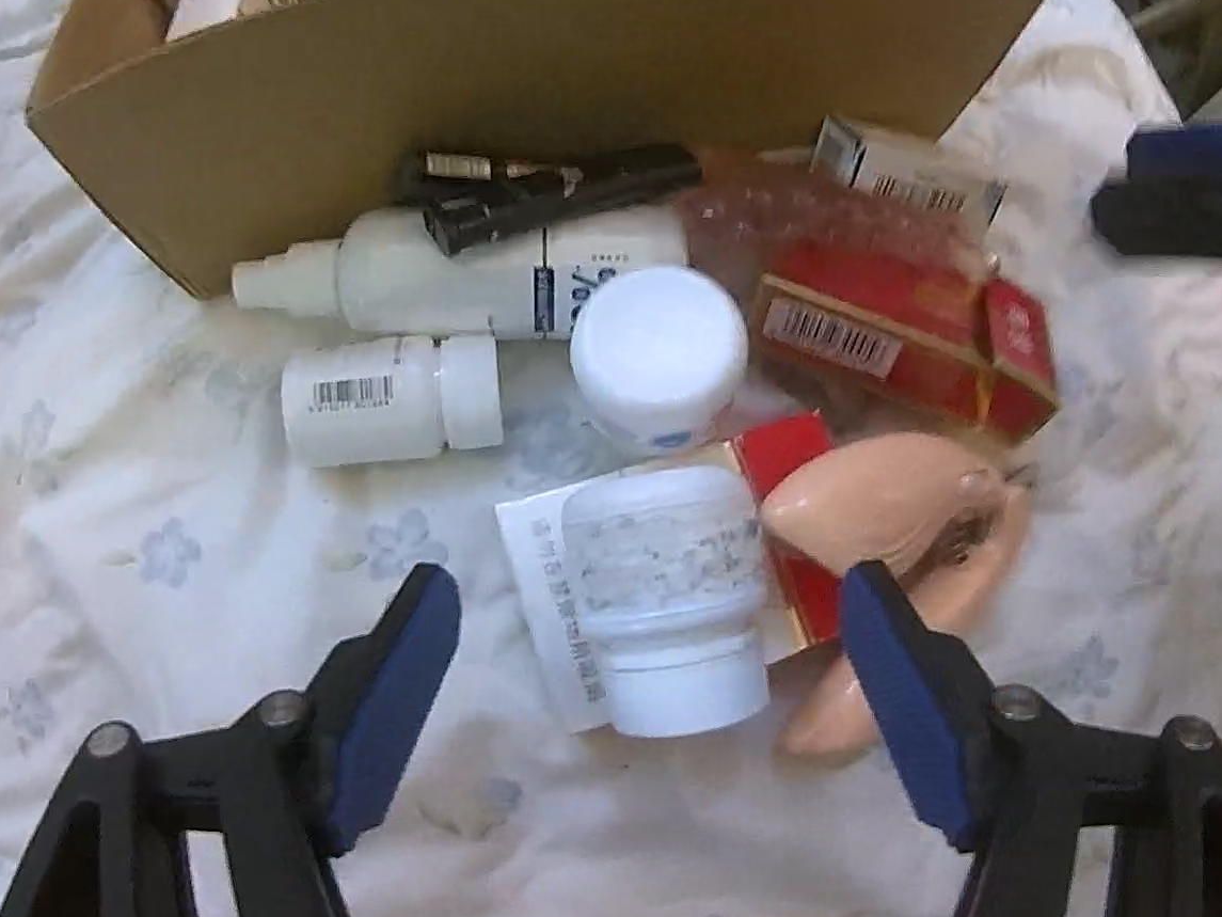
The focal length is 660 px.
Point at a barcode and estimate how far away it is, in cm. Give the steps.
Position in the image: (804, 327)
Edges: (767, 314), (895, 361)
Size in pixels = √((895 - 767)² + (361 - 314)²) = 136 px
True size ≈ 3.6 cm
Distance = focal length × true size / size in pixels = 660 × 3.6 / 136 = 17.5 cm
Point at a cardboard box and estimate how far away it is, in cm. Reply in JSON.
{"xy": [247, 139], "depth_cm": 13.2}
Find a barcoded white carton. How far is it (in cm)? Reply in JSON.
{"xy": [869, 158], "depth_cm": 18.4}
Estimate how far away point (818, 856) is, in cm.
14.2
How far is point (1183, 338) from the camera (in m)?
0.20
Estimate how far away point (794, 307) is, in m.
0.16
